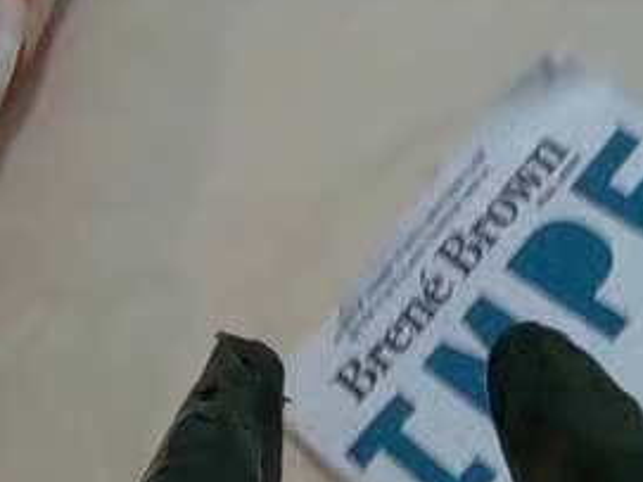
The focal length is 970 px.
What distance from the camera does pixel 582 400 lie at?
0.088 meters

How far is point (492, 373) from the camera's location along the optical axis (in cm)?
11.3

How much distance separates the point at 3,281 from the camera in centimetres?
36.2

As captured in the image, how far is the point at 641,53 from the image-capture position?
36.6cm

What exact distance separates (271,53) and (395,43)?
0.053 meters

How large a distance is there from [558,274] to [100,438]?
0.154 m

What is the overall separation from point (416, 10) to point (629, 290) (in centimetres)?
18.5

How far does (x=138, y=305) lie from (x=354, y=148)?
0.101 meters

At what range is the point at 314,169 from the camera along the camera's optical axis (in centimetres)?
36.5

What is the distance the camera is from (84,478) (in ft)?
0.988

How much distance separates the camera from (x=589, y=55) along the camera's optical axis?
1.219 ft

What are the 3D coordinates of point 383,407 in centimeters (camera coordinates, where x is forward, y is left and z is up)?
(28.1, -1.8, -5.0)

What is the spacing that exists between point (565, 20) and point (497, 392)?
306 millimetres

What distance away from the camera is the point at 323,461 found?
11.21 inches

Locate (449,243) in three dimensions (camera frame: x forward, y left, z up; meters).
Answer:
(0.294, -0.039, -0.001)

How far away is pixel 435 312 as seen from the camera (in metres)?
0.287

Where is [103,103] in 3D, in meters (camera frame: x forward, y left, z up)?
(0.415, 0.094, 0.059)
